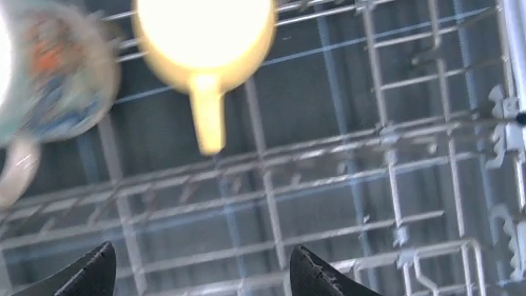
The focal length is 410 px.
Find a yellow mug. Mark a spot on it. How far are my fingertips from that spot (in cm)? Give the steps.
Where the fingertips would meet: pixel (201, 251), depth ≈ 14.9 cm
Yellow mug: pixel (203, 4), depth ≈ 18.1 cm
Ahead = object depth - fingertip depth = 18.1 - 14.9 = 3.2 cm
Right of the fingertips ≈ 0.0 cm
Down from the fingertips ≈ -10.5 cm
Total distance = √(ahead² + right² + down²) = √(3.2² + 0.0² + (-10.5)²) = 11.0 cm
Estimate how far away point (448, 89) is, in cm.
31.7
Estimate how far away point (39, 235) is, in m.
0.353
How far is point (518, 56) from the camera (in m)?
0.234
